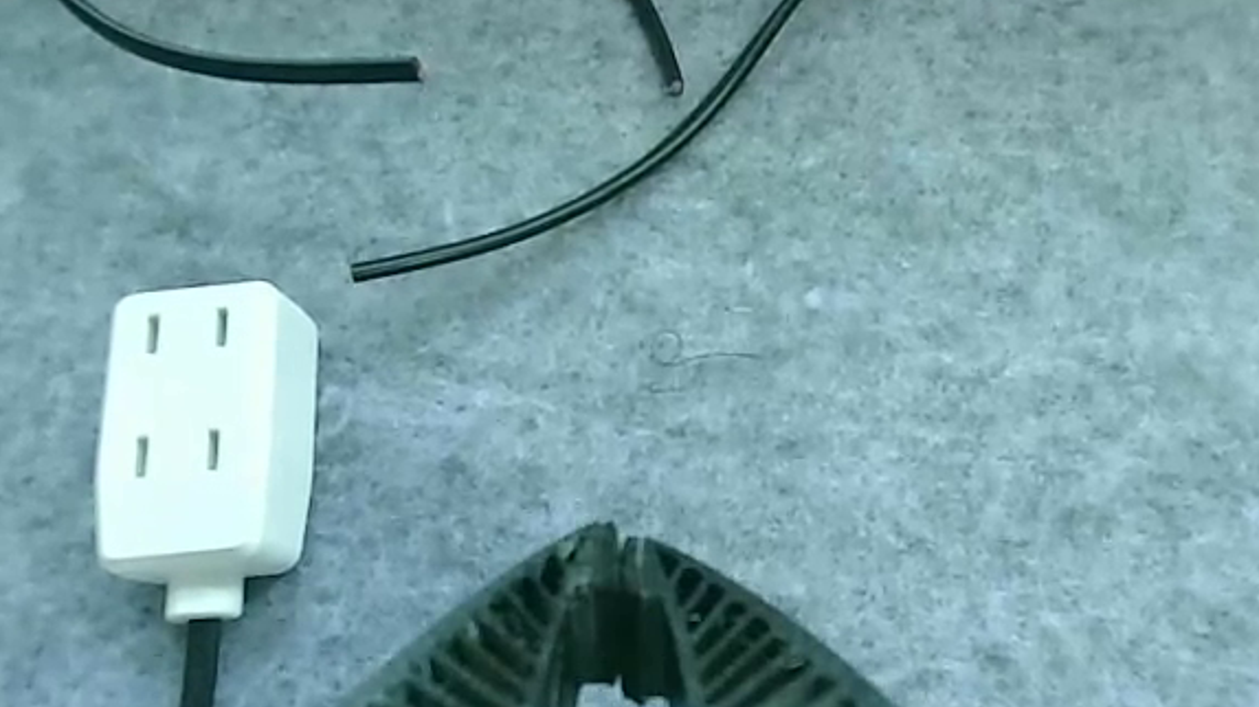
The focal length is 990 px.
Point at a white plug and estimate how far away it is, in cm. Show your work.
Location: (205, 464)
Opposite edges: (197, 617), (214, 286)
Size in the image = √((214 − 197)² + (617 − 286)²) = 331 px
Actual size ≈ 5.5 cm
Depth = focal length × actual size / size in the image = 990 × 5.5 / 331 = 16.5 cm
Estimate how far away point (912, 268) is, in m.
0.198
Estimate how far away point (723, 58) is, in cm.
22.3
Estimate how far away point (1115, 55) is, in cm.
22.2
